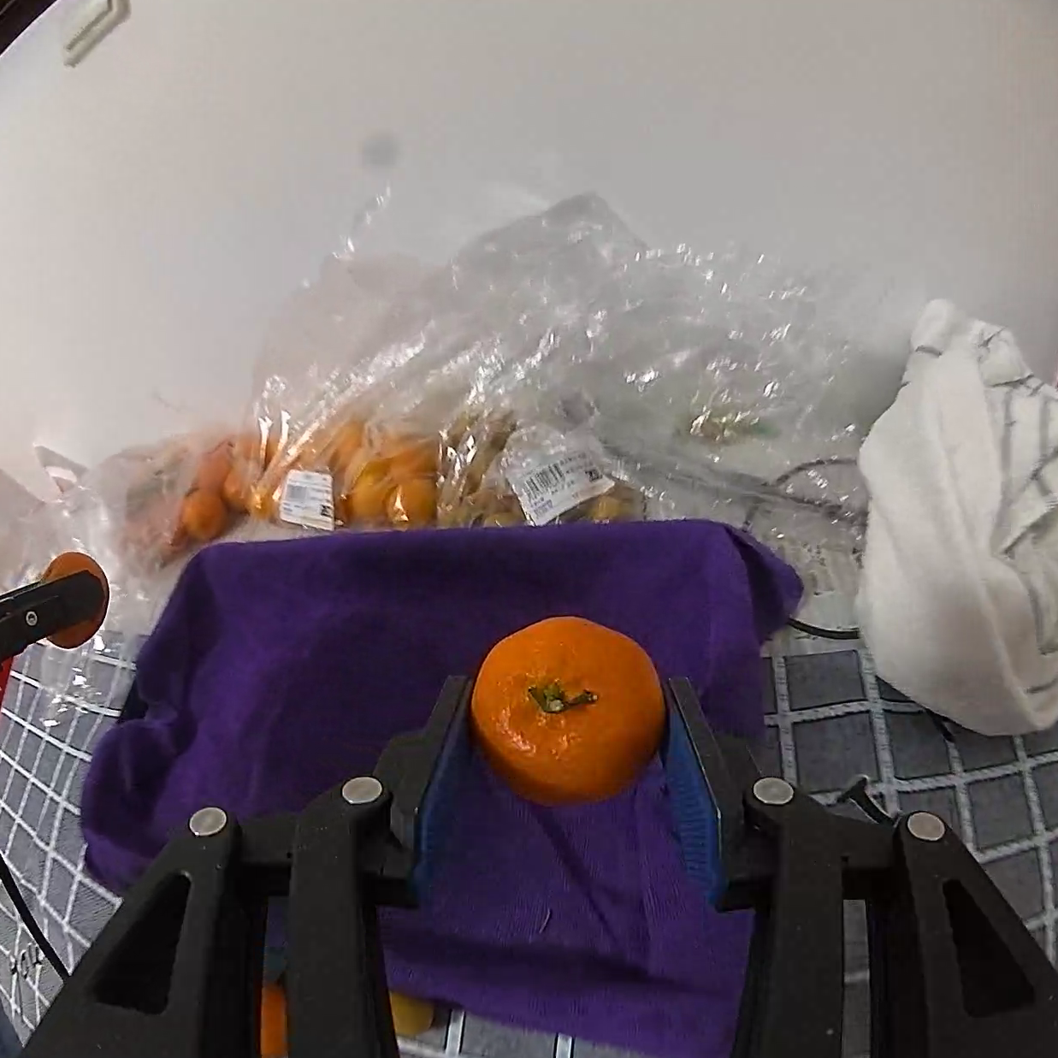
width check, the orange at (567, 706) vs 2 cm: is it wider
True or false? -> True
